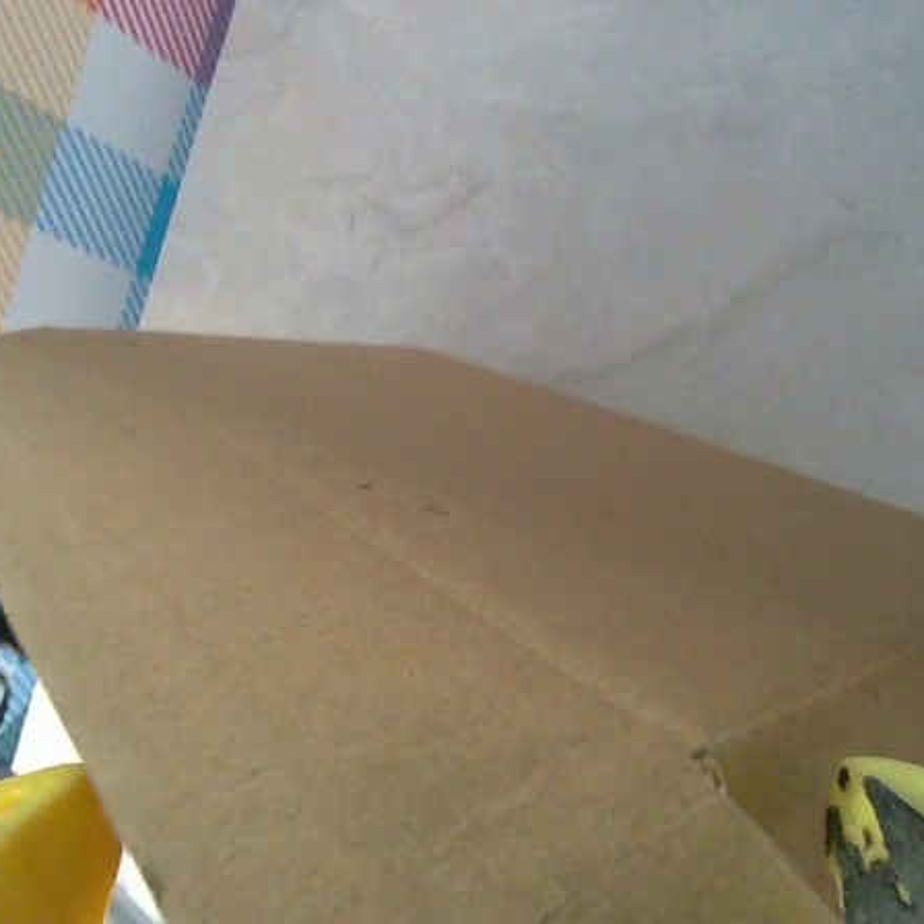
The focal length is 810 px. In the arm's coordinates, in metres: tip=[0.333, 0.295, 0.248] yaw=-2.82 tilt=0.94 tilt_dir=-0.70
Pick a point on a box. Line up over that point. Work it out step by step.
Box: at (458, 675)
Where the gripper would land: (469, 803)
Offset right in the image: about -0.003 m
Offset up in the image: about 0.015 m
Image right, in the arm's axes = (cos(yaw), sin(yaw)) = (cos(-2.82), sin(-2.82)) = (-0.949, -0.316)
Image up, in the arm's axes = (-sin(yaw), cos(yaw)) = (0.316, -0.949)
Move = offset right * image right + offset up * image up = -0.003 * (-0.949, -0.316) + 0.015 * (0.316, -0.949) = (0.008, -0.013) m
Goal = tip + move = (0.333, 0.295) + (0.008, -0.013) = (0.341, 0.282) m
Distance to move = sqrt(0.008^2 + (-0.013)^2) = 0.015 m
Lined up before the move (within 0.02 m)? 0.015 < 0.02, so yes
